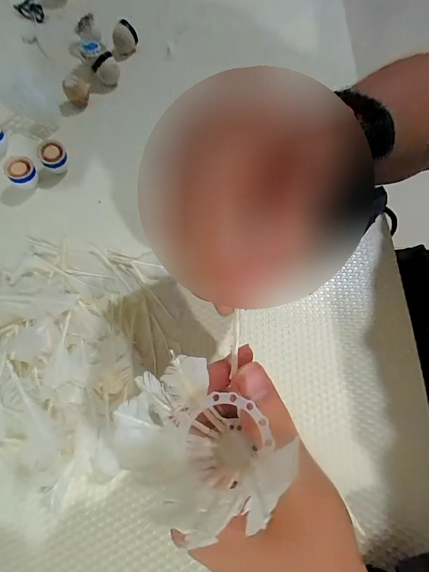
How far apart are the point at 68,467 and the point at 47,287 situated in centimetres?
14.3

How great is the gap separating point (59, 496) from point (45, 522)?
1.8cm

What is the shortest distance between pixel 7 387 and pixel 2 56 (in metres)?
0.410

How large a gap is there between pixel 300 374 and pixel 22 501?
0.738 feet

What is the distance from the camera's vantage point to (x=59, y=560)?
186 millimetres

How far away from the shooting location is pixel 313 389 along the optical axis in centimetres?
24.5

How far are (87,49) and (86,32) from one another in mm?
31

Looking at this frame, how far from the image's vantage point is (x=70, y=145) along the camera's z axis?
0.341 meters

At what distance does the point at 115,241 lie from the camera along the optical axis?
0.291 metres

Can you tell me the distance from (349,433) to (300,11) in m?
0.587

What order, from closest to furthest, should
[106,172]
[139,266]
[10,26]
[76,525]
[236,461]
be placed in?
[236,461] < [76,525] < [139,266] < [106,172] < [10,26]

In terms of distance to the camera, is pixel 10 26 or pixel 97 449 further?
pixel 10 26

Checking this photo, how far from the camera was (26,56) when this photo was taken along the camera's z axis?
0.379 m

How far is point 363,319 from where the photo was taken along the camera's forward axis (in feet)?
0.890

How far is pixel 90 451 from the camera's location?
0.680 feet

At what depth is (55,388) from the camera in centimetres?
21.9

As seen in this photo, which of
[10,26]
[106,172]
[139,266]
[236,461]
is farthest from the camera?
[10,26]

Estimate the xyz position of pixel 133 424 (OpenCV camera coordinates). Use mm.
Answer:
(-60, 102, 216)

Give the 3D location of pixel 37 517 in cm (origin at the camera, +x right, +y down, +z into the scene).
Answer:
(-12.3, 16.1, 19.5)

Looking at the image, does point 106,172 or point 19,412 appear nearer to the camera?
point 19,412

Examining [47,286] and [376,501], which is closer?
[376,501]

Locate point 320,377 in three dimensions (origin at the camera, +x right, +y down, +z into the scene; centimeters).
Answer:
(8.4, 7.5, 24.9)

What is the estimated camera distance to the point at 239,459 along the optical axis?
0.142 meters
